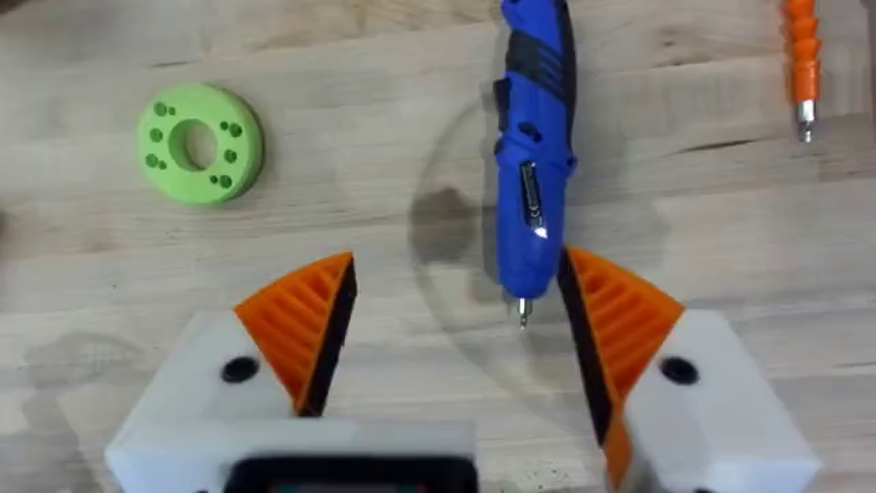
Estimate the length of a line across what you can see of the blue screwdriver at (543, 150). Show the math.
Physical span ≈ 5.1 cm
Edges: (494, 150), (571, 150)
Span in the image = 571 - 494 = 77 px
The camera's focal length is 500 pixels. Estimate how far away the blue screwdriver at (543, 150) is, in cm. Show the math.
Depth = focal length × physical span / span in the image = 500 × 5.1 / 77 = 33.1 cm
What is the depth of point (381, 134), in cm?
37.7
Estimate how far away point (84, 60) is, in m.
0.382
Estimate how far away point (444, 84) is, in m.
0.368
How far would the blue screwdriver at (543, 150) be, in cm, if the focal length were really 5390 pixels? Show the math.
Depth = focal length × physical span / span in the image = 5390 × 5.1 / 77 = 357.0 cm
